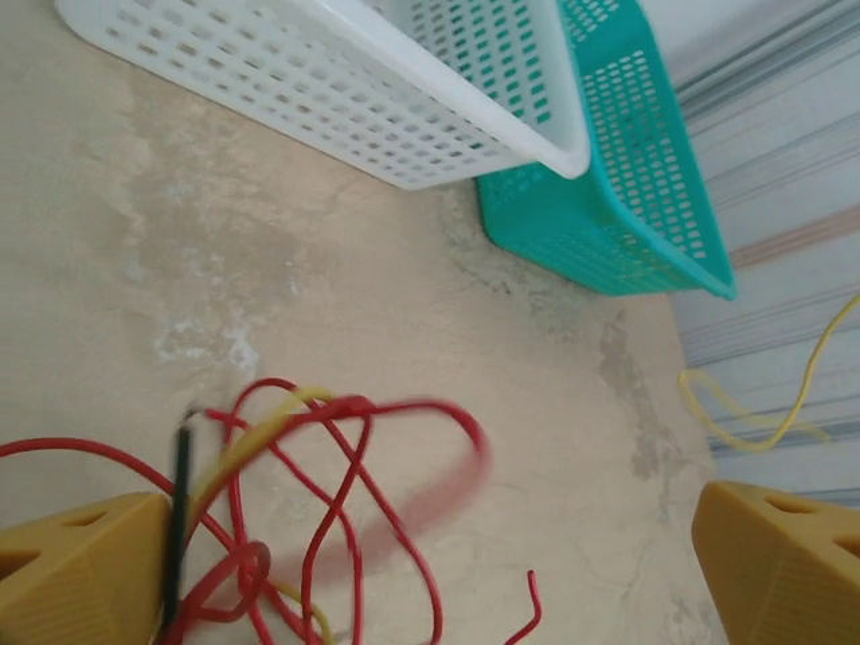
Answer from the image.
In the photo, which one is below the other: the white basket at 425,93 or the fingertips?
the fingertips
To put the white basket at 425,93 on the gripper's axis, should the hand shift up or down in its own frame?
up
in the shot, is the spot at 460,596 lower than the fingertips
yes
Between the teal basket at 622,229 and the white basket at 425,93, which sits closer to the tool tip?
white basket
